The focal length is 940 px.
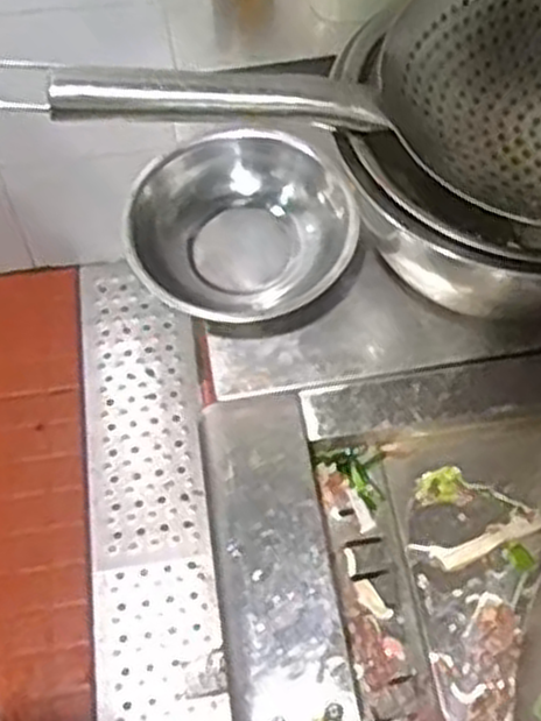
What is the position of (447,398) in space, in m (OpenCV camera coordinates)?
(0.151, 0.032, 0.797)

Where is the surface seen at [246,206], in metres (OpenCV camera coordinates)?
(-0.020, -0.134, 0.802)

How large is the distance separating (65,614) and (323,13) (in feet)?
3.241

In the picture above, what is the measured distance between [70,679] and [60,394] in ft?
1.566

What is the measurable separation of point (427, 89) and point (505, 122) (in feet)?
0.223

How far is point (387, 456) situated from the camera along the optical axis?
810 mm

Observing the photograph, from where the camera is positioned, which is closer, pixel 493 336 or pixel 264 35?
pixel 493 336

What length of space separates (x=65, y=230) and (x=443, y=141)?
3.739ft

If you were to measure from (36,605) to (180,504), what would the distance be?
264mm

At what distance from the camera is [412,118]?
2.155ft

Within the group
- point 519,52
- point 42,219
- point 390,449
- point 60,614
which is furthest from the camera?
point 42,219

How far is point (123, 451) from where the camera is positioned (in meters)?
1.612

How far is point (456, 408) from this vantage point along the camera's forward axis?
80.0 cm

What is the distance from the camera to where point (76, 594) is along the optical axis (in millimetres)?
1491

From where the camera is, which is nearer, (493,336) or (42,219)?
(493,336)

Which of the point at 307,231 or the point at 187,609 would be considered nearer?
the point at 307,231

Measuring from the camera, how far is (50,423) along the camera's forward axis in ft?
5.343

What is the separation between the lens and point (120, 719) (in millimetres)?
1399

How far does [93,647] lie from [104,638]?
1.9cm

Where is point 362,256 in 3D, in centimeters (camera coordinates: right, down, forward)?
(7.6, -8.6, 76.3)

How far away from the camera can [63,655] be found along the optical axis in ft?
4.716

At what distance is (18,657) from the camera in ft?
4.732

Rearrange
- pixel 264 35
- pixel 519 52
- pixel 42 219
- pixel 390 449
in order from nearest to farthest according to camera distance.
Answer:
pixel 519 52
pixel 390 449
pixel 264 35
pixel 42 219
